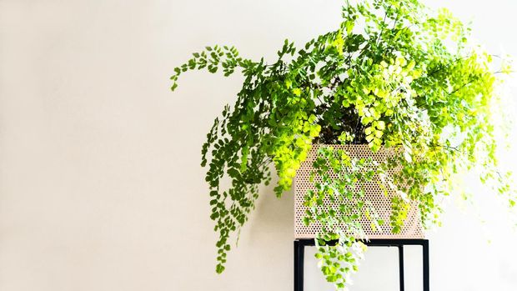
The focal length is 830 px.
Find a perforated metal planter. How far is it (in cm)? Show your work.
Pixel: (369, 196)
Edge pixels: (294, 181), (419, 218)
Size in pixels = √((419 − 294)² + (218 − 181)²) = 130 px
Real size ≈ 26.0 cm
Depth = focal length × real size ÷ size in pixels = 830 × 26.0 ÷ 130 = 166.0 cm
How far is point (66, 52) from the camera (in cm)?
209.4
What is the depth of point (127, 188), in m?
2.025
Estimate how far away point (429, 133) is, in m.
1.555
